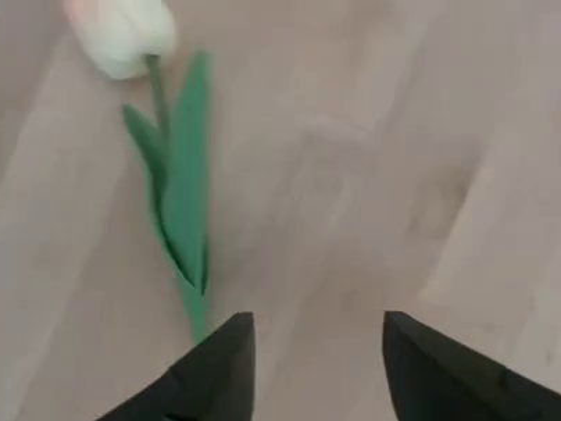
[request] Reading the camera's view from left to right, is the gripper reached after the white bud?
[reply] Yes.
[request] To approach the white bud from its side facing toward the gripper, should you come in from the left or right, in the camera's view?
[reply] Right.
